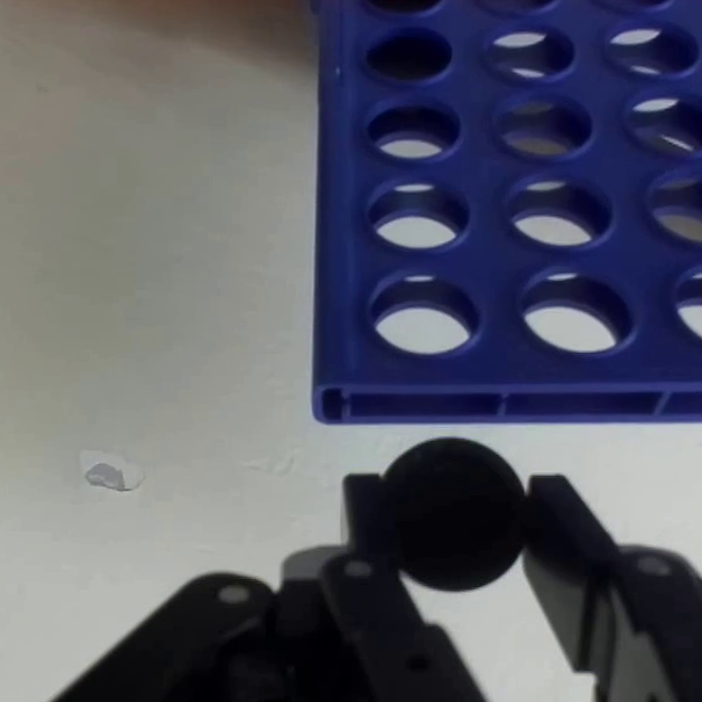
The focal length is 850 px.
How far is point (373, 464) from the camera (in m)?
0.335
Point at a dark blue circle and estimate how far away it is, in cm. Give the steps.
Position in the image: (454, 516)
Edge pixels: (443, 437), (470, 589)
Size in pixels = √((470 − 443)² + (589 − 437)²) = 154 px
Actual size ≈ 3.0 cm
Distance from the camera = focal length × actual size ÷ size in pixels = 850 × 3.0 ÷ 154 = 16.6 cm
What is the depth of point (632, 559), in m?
0.128
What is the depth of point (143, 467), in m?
0.285
